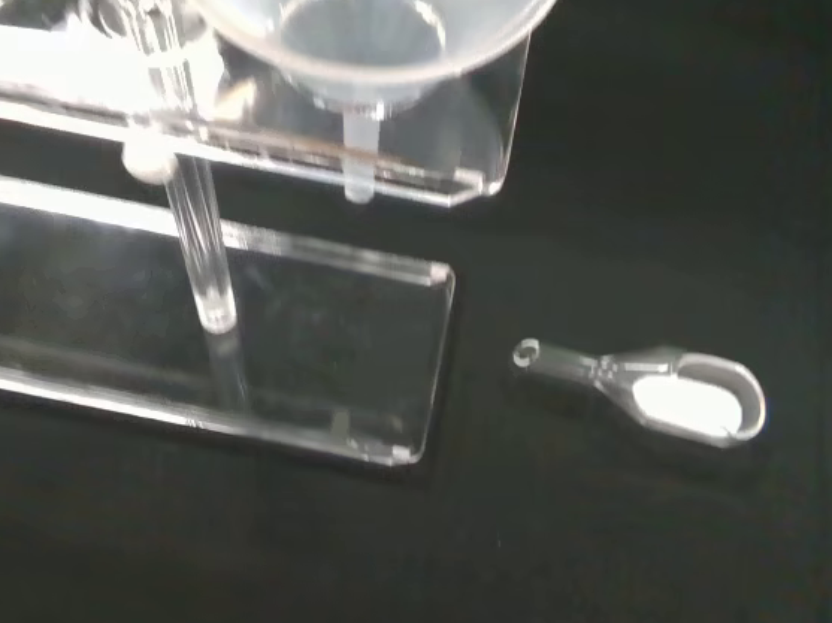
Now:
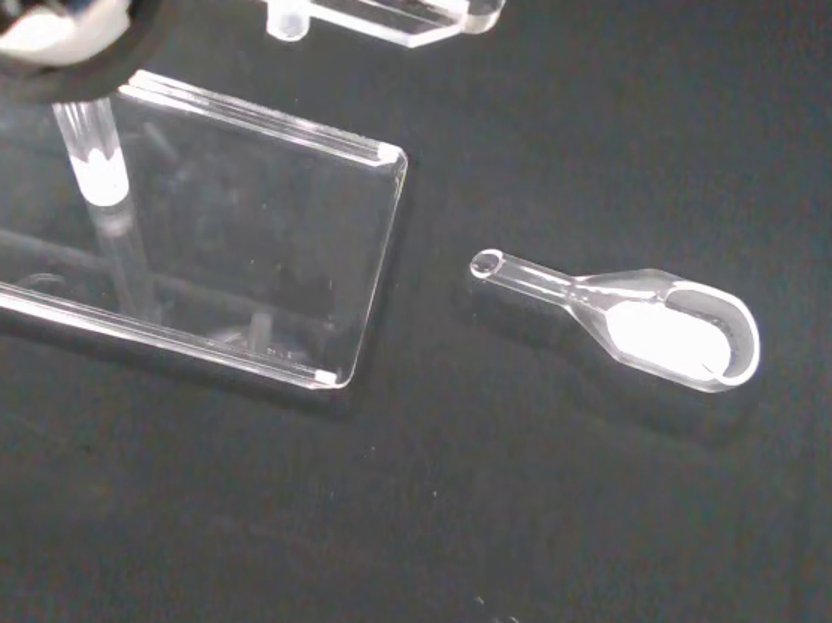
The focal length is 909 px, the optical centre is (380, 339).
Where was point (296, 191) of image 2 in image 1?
[366, 308]
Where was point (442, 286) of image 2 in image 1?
[491, 373]
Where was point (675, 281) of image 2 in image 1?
[686, 355]
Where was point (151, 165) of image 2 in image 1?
[250, 299]
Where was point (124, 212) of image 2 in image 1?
[232, 336]
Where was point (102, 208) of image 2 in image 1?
[215, 334]
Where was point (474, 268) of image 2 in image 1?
[516, 356]
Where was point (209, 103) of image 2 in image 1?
[293, 246]
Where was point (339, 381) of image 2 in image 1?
[413, 457]
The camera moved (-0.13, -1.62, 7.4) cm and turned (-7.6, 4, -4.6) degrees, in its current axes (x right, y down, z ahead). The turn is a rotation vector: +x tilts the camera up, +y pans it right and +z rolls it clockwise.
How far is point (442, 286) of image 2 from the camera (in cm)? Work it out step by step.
Same point in image 1: (491, 373)
Lens distortion: small
With the camera's turn undone = (491, 373) rotated by (7.6, -4, 4.6) degrees = (429, 259)
Disparity in y = 259 − 286 = -27 px
Pixels from centre = 259 − 339 = -80 px
Depth = (focal length × move down − pixels from centre × move ahead) ÷ disparity = (909 × (-1.62) − (-80) × 7.4) ÷ (-27) = (-1472.58 − (-592)) ÷ (-27) = -880.58 ÷ (-27) = 32.6 cm
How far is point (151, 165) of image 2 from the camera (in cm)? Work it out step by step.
Same point in image 1: (250, 299)
Lens distortion: small
With the camera's turn undone = (250, 299) rotated by (7.6, -4, 4.6) degrees = (191, 162)
Disparity in x = 191 − 151 = 40 px
Pixels from centre = 191 − 380 = -189 px
Depth = (focal length × move right − pixels from centre × move ahead) ÷ disparity = (909 × (-0.13) − (-189) × 7.4) ÷ 40 = (-118.17 − (-1398.6)) ÷ 40 = 1280.43 ÷ 40 = 32.0 cm
